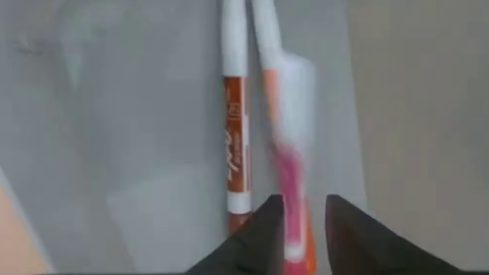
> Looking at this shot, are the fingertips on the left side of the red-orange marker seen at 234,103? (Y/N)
N
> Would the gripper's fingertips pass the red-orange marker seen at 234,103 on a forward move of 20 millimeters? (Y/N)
N
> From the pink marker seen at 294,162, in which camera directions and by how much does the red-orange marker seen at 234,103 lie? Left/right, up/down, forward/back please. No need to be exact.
26 millimeters to the left, 25 millimeters up, 22 millimeters back
